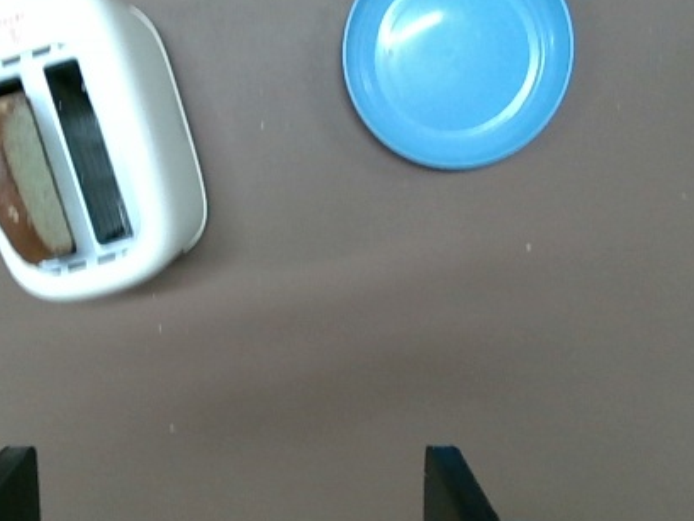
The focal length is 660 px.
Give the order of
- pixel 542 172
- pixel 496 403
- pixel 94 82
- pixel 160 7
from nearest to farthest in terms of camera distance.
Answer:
pixel 94 82 → pixel 160 7 → pixel 542 172 → pixel 496 403

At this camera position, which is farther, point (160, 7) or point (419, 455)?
point (419, 455)

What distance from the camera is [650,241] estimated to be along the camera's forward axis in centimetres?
63.7

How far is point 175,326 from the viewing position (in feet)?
2.030

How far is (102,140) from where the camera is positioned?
0.467 meters

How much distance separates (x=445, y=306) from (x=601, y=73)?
252mm

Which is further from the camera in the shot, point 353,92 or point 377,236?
point 377,236

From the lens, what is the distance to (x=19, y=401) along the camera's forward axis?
24.49 inches

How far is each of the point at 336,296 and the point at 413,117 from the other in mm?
178

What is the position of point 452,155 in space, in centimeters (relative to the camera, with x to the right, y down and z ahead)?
(9.3, -9.5, 59.5)

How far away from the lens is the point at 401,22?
0.573 m

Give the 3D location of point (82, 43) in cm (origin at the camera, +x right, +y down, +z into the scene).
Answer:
(-17.6, -14.5, 41.3)

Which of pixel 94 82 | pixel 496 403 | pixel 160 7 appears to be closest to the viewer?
pixel 94 82

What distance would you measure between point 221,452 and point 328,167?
0.971ft

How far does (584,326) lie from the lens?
2.127ft

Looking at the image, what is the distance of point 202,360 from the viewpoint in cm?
62.7

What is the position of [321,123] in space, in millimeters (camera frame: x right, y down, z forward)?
(-24, -125, 592)

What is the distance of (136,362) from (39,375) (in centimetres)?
9.7

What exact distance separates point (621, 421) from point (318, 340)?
0.301 metres

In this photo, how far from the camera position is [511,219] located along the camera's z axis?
0.623m

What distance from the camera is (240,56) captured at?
57.5 centimetres

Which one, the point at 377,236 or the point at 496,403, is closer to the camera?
the point at 377,236

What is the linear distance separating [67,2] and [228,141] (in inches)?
8.16
